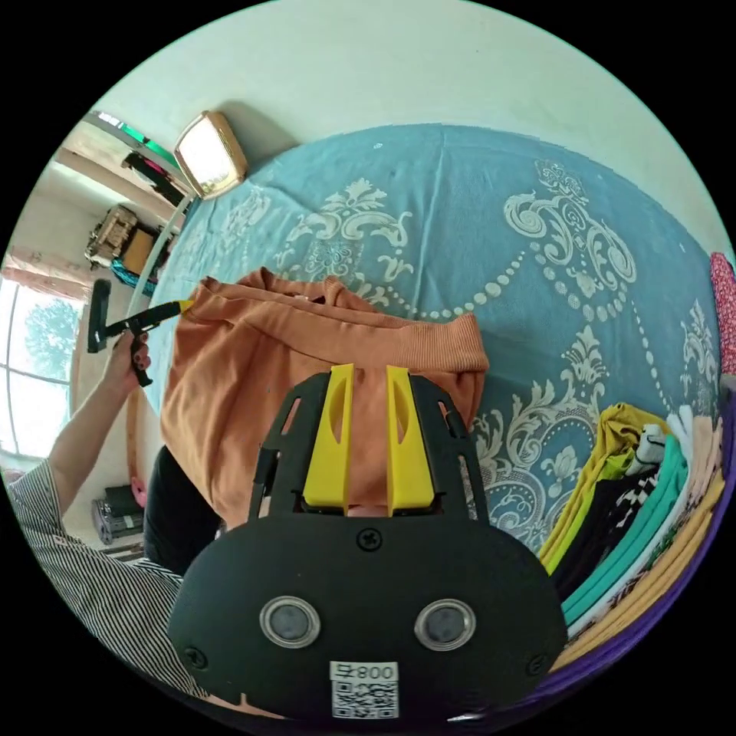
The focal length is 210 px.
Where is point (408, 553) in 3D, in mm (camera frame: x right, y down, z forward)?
(10, 44, 41)

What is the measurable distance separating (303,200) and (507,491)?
0.579 metres

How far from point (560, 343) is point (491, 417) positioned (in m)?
0.117

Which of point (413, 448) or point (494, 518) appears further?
point (494, 518)

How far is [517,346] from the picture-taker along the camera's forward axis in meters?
0.196

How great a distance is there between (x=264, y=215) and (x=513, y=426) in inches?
24.27

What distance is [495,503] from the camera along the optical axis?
17.9 cm

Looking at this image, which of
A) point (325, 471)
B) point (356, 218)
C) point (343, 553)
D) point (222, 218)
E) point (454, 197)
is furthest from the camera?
point (222, 218)

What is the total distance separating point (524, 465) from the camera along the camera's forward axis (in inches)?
6.94

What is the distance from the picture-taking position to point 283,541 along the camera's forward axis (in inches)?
1.64

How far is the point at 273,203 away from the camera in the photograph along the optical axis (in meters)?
0.384

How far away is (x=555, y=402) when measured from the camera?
173mm

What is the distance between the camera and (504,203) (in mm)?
214

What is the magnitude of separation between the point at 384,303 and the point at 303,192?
351 millimetres

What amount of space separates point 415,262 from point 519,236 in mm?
150

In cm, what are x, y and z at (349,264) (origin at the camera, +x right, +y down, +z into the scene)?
(-2.8, -15.5, 28.2)

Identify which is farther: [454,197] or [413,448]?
[454,197]

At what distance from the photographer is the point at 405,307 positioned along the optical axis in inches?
9.67

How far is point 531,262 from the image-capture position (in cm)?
19.8

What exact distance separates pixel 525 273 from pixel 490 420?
0.590ft

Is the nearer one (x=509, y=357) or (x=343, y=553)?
(x=343, y=553)

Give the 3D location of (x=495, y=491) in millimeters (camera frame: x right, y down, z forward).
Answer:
(133, 125, 182)

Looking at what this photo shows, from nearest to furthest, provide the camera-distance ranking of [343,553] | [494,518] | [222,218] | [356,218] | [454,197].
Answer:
1. [343,553]
2. [494,518]
3. [454,197]
4. [356,218]
5. [222,218]
